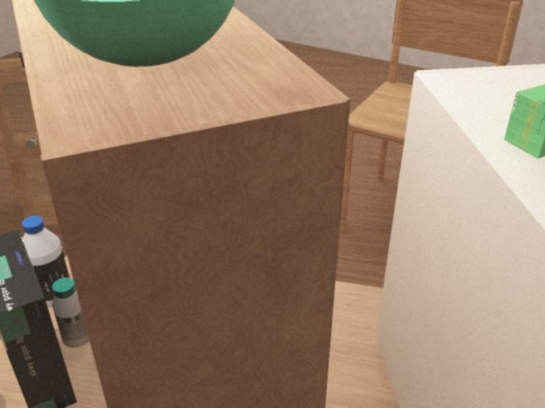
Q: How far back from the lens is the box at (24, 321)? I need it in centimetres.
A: About 68.4 centimeters.
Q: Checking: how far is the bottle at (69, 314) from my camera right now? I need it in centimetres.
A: About 83.7 centimeters.
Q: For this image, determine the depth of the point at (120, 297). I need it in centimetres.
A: About 31.8 centimeters.
